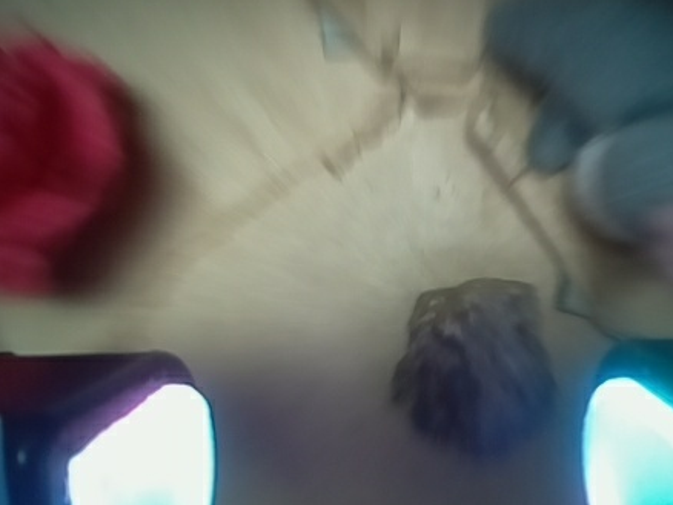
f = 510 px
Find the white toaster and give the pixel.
not in this picture
4.6 cm wide hole, the small dark brown faceted rock pass or not
(yes/no)
yes
Where in the image can you see the red ruffled paper flower?
<14, 194>
